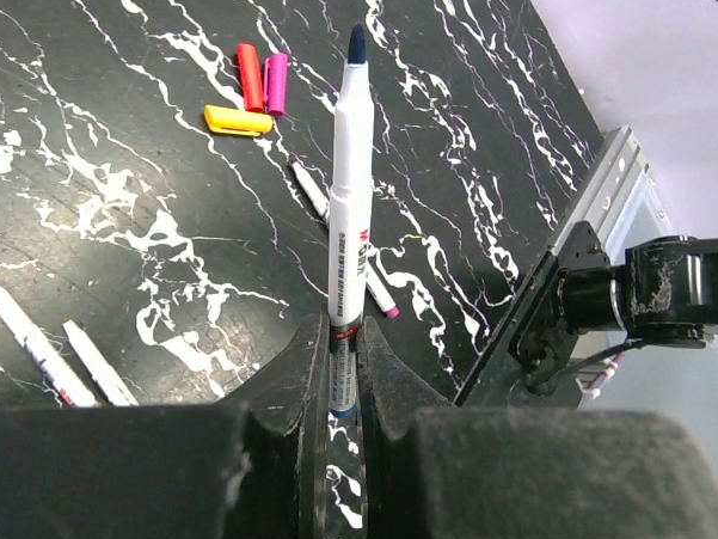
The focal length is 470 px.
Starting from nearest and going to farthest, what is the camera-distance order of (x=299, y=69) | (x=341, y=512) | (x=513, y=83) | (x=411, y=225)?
(x=341, y=512) < (x=299, y=69) < (x=411, y=225) < (x=513, y=83)

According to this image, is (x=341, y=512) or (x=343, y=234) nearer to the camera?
(x=343, y=234)

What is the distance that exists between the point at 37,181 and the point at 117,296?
6.9 cm

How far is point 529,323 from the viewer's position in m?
0.429

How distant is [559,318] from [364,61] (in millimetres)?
423

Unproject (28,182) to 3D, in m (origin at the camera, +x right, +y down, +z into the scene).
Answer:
(-0.163, -0.043, 0.225)

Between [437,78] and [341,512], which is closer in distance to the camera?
[341,512]

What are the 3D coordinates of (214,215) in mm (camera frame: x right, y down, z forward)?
(-86, -32, 278)

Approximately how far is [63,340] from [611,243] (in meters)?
0.555

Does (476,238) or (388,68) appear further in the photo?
(476,238)

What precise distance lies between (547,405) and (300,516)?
42.5 centimetres

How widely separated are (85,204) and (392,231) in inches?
8.14

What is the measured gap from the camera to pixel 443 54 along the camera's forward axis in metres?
0.424

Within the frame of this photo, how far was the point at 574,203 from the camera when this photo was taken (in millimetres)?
520

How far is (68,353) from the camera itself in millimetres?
225

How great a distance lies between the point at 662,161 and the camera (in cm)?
61.6

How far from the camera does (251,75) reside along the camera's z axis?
11.63 inches

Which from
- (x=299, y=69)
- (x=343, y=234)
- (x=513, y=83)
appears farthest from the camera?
(x=513, y=83)

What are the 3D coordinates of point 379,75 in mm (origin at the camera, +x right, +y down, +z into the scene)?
(16, -154, 373)

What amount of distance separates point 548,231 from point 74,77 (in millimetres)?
427

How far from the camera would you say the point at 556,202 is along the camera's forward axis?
501 millimetres

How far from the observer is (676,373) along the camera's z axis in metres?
0.621

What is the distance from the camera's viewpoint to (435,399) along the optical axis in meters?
0.086
